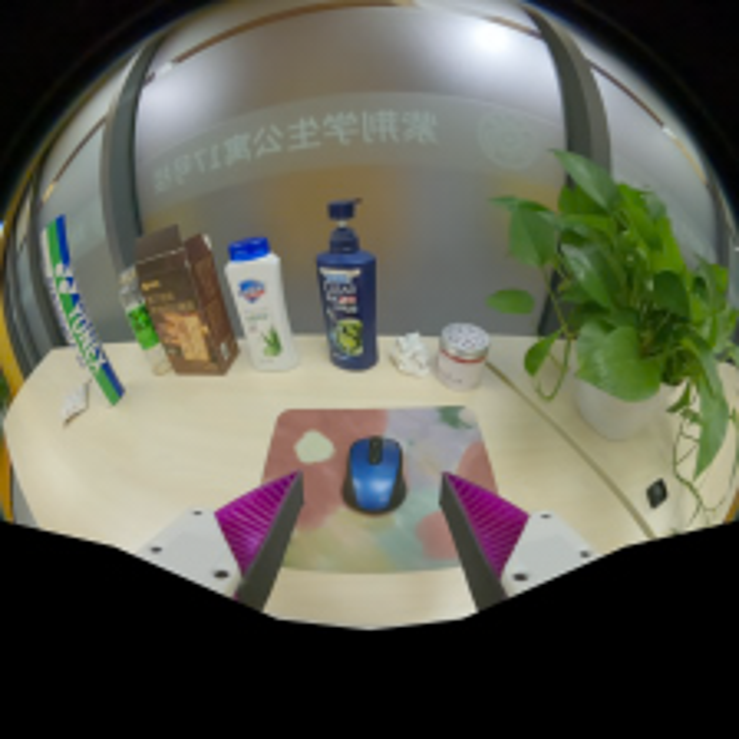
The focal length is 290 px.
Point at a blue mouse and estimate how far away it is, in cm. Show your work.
Location: (374, 473)
Edges: (344, 475), (400, 475)
Size in the image = 400 - 344 = 56 px
Actual size: about 5.4 cm
Depth = focal length * actual size / size in the image = 290 * 5.4 / 56 = 28.0 cm
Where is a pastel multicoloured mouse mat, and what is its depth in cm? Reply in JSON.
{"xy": [371, 522], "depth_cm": 25.2}
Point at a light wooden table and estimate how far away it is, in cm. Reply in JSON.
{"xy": [166, 447], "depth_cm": 31.9}
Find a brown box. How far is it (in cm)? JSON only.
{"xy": [179, 295], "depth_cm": 34.0}
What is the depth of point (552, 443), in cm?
31.1
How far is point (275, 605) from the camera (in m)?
0.183
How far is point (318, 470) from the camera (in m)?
0.301
